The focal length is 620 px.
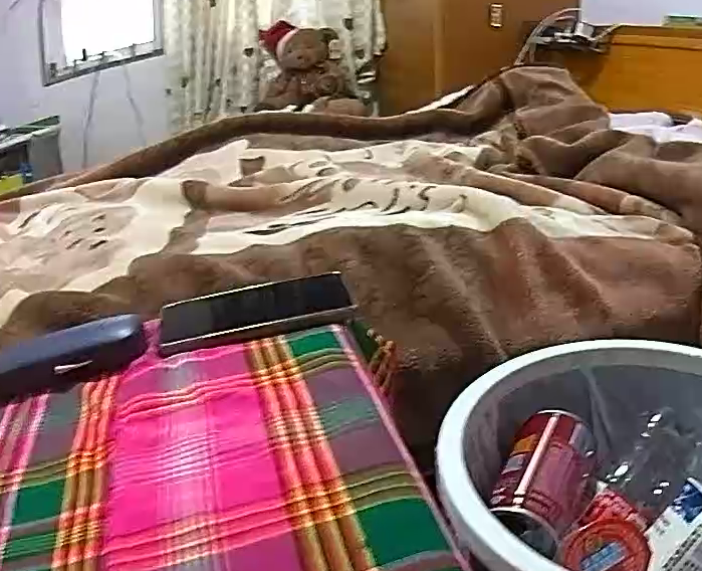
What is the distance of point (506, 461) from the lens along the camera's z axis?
0.34m

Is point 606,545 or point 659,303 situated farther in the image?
point 659,303

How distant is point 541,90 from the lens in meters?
1.59

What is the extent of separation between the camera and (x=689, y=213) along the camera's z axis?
0.78 meters

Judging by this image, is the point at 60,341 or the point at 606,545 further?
the point at 60,341

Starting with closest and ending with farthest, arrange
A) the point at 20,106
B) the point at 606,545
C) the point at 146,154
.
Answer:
the point at 606,545
the point at 146,154
the point at 20,106

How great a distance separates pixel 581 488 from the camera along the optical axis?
32.2 cm

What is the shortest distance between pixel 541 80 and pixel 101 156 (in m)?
1.87

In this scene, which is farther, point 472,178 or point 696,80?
point 696,80

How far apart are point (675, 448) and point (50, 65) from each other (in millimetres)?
2867

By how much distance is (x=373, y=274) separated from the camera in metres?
0.72

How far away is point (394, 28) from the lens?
2.42 meters

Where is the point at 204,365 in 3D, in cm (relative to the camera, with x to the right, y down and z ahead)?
(-10.4, 5.2, 42.9)

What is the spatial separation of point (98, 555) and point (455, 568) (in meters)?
0.17

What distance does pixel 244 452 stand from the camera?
0.33 m

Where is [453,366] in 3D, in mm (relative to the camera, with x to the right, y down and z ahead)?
(112, 88, 664)

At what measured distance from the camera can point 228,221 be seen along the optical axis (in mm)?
1051

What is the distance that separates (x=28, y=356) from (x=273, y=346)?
0.662 ft

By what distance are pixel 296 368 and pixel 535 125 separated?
1.17m

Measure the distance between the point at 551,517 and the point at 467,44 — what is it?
1980mm

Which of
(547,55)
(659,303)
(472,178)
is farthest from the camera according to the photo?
(547,55)

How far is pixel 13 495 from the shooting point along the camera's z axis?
32.0cm

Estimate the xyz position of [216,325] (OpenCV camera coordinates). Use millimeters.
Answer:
(-104, 27, 474)
